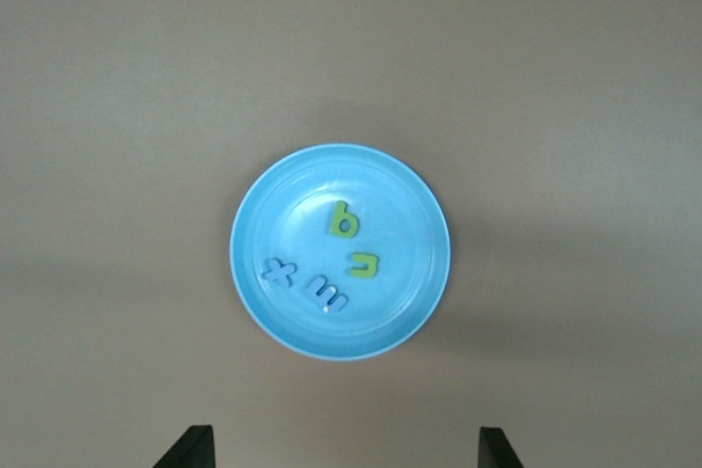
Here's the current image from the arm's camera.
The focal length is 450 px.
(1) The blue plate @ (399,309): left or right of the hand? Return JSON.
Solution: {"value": "right"}
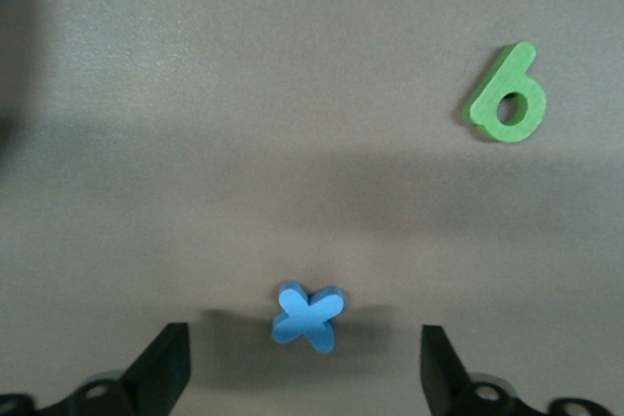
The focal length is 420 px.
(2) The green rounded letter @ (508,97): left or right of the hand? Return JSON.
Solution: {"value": "right"}
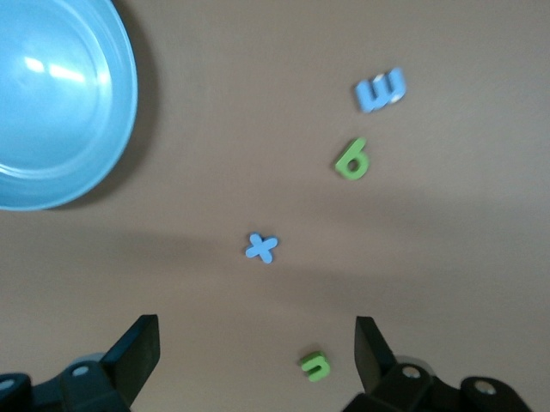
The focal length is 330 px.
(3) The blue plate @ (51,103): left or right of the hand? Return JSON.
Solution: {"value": "left"}
